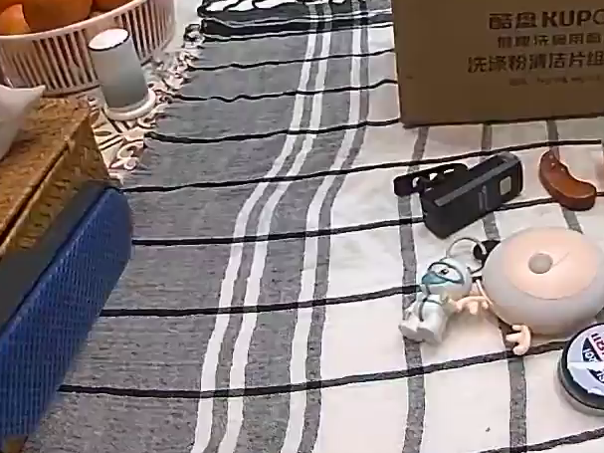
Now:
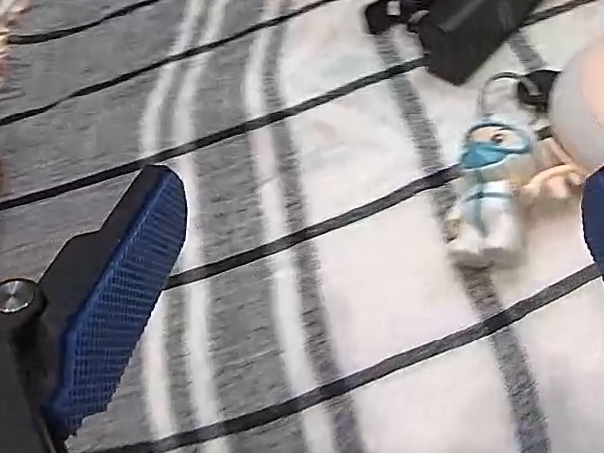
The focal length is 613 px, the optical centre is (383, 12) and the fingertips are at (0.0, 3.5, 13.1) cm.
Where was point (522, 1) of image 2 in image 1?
[497, 195]
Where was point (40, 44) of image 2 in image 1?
[171, 143]
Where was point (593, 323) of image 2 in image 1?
[470, 386]
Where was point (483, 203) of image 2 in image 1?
[425, 305]
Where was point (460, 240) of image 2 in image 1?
[407, 322]
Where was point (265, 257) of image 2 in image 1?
[296, 308]
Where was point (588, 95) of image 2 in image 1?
[504, 258]
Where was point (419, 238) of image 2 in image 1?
[388, 318]
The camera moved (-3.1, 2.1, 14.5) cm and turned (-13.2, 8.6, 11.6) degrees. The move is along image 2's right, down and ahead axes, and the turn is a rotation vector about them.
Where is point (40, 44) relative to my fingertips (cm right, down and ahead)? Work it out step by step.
Match in image 1: (171, 143)
Lens distortion: too large to triangulate
Depth ≈ 31.0 cm
Right of the camera ≈ -19.5 cm
Down from the camera ≈ 1.8 cm
From the fingertips = (right, down, depth) - fingertips = (-19.5, 1.8, 31.0) - (0.0, 3.5, 13.1) = (-19.5, -1.7, 17.9) cm
Would the fingertips close on that exact spot? no
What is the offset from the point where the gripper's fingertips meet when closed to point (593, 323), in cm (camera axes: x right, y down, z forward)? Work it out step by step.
Match in image 1: (470, 386)
Lens distortion: noticeable, but triangulation still works here
With the camera's turn undone = (470, 386) rotated by (13.2, -8.6, -11.6) degrees = (425, 197)
Parallax in x = 425 - 593 = -168 px
Pixels from centre = 425 - 383 = 42 px
Depth = (focal length × move right - pixels from centre × move ahead) / parallax = (613 × (-3.1) - 42 × 14.5) / (-168) = (-1900.3 - 609) / (-168) = -2509.3 / (-168) = 14.9 cm
Right of the camera ≈ 5.9 cm
Down from the camera ≈ 8.7 cm
From the fingertips = (right, down, depth) - fingertips = (5.9, 8.7, 14.9) - (0.0, 3.5, 13.1) = (5.9, 5.2, 1.8) cm
Would the fingertips close on that exact spot? no
